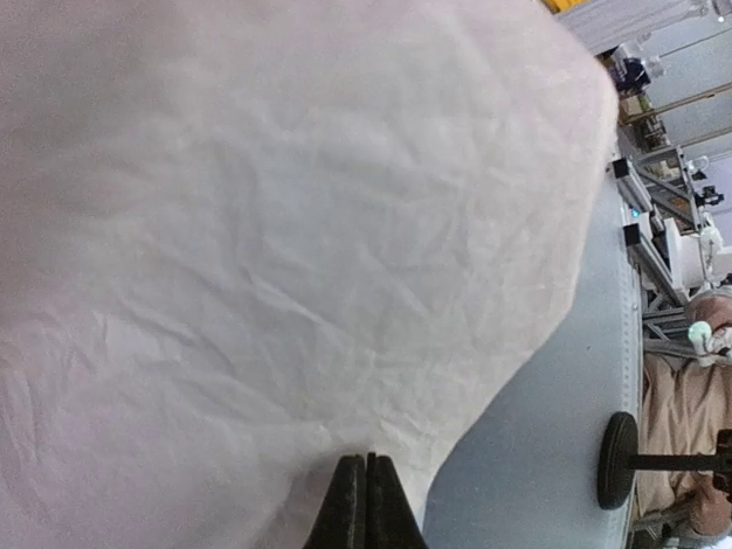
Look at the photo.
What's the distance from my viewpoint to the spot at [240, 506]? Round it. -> The depth of the spot at [240, 506] is 10 centimetres.
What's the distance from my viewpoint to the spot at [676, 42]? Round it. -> The depth of the spot at [676, 42] is 248 centimetres.
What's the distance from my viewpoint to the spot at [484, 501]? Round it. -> The depth of the spot at [484, 501] is 20 centimetres.
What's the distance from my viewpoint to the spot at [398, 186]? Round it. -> The depth of the spot at [398, 186] is 15 centimetres.
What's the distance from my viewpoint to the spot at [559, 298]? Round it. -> The depth of the spot at [559, 298] is 19 centimetres.
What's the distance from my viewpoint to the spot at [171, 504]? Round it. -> The depth of the spot at [171, 504] is 9 centimetres.
